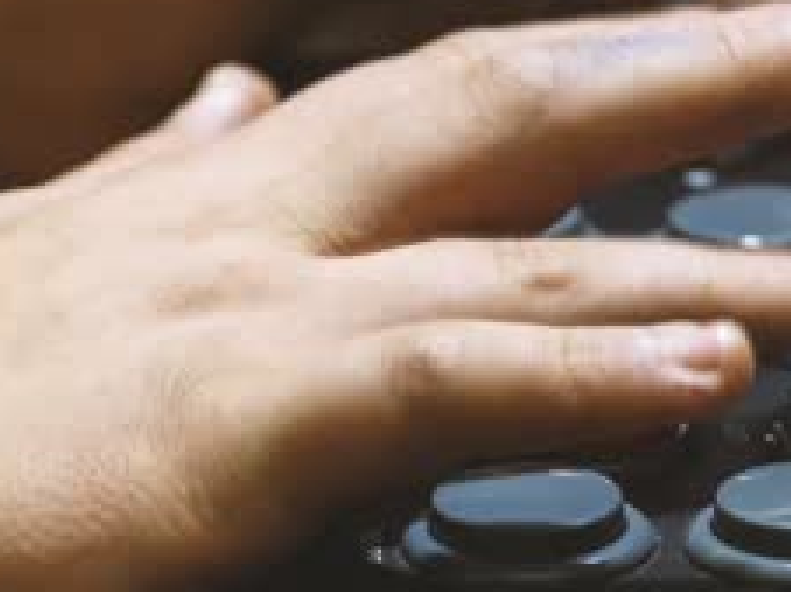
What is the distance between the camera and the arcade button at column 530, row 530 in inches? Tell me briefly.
I'd say 19.5 inches.
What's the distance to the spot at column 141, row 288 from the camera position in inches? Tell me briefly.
21.4 inches from the camera.
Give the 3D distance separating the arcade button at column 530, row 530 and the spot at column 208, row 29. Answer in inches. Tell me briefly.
The distance is about 10.2 inches.
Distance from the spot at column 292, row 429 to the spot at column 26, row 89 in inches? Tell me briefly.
Roughly 10.4 inches in a straight line.
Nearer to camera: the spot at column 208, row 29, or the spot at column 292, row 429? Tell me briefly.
The spot at column 292, row 429 is closer.
